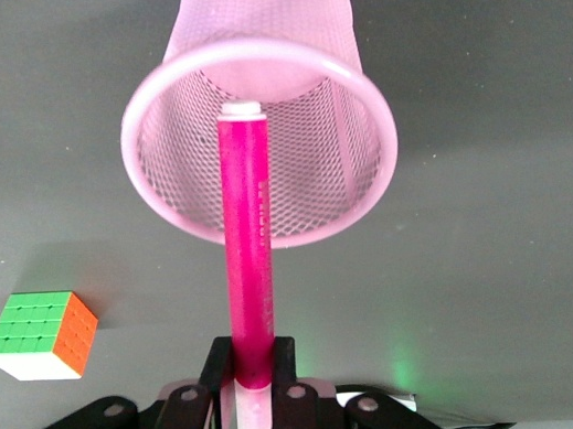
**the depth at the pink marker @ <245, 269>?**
Maybe 132 millimetres.

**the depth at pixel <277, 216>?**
Maybe 179 millimetres.

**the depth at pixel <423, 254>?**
Maybe 348 millimetres.

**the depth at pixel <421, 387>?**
Maybe 591 millimetres.

